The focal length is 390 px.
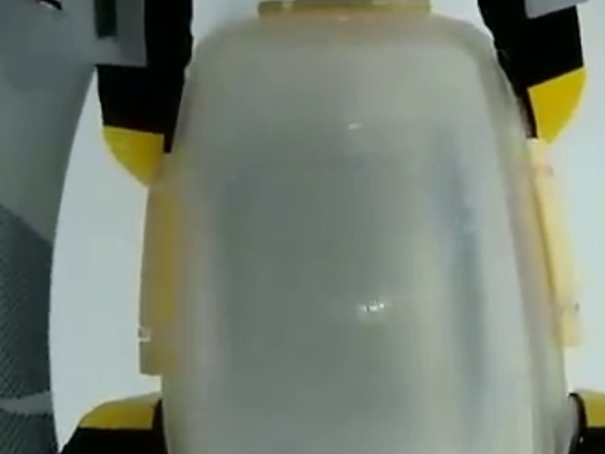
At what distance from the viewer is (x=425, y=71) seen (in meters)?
0.190

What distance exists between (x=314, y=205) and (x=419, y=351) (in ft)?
0.276

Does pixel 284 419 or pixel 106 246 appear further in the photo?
pixel 106 246

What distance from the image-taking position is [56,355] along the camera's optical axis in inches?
6.67

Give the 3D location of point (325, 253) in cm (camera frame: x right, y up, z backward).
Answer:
(1.1, -1.2, -18.2)

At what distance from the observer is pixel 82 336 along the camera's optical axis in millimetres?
171

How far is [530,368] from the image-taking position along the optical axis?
146 mm

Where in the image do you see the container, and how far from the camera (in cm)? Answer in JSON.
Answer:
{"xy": [360, 294], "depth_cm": 17.5}

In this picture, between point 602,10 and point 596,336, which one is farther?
point 602,10

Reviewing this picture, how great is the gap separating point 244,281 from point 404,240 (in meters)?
0.077

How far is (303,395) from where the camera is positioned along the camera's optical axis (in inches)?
6.49

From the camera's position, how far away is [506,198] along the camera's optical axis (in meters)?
0.168

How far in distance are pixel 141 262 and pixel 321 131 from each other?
0.112 metres

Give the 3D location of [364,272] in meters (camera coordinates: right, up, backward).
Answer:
(0.028, -0.021, -0.177)

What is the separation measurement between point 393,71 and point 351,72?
0.023 metres

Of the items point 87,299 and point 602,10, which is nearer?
point 87,299

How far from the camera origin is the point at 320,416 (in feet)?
0.531

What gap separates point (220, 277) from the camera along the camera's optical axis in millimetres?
180
